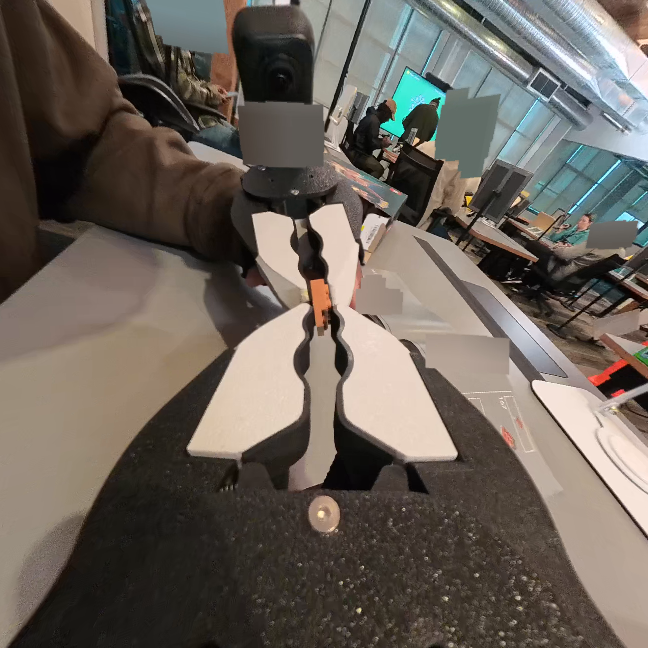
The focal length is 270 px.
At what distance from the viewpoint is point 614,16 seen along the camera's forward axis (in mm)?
3711

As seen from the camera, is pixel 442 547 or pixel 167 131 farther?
pixel 167 131

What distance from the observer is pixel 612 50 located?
3760 mm

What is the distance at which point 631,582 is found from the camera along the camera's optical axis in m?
0.22

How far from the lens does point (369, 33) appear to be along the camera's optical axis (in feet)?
16.34

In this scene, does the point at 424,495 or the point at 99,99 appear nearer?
the point at 424,495

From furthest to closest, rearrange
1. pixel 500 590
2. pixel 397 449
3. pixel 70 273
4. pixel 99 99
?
pixel 99 99 → pixel 70 273 → pixel 397 449 → pixel 500 590

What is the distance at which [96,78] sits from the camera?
0.818ft

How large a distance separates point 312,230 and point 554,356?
1.827ft

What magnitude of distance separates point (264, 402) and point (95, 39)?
14.882 feet

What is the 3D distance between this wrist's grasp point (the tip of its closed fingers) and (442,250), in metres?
0.70

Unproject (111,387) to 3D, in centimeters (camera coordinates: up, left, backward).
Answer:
(-4.1, 13.7, -17.5)

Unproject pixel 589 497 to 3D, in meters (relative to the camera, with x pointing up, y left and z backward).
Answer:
(-0.174, -0.266, -0.272)

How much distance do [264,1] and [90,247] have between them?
6009 millimetres

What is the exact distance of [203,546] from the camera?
4.5 centimetres

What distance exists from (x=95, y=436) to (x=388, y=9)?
7385mm

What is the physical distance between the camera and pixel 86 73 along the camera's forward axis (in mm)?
244

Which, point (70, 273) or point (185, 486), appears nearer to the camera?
point (185, 486)

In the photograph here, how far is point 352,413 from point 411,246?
0.66 m

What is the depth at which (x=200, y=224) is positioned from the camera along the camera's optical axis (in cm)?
28.9

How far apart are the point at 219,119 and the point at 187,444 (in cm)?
211.6

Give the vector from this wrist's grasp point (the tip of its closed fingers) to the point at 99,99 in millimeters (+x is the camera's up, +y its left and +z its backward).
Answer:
(202, 210, -110)

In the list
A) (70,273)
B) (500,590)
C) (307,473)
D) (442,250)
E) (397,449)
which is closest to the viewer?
(500,590)

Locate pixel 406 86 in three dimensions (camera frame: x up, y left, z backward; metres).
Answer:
(4.318, -1.507, -4.945)

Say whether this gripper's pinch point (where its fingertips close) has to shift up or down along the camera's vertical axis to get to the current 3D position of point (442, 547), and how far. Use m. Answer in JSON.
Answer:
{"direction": "down", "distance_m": 0.046}

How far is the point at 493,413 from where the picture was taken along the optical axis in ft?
0.90

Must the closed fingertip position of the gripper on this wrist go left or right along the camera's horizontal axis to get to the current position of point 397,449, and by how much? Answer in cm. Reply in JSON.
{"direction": "right", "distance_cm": 1.8}
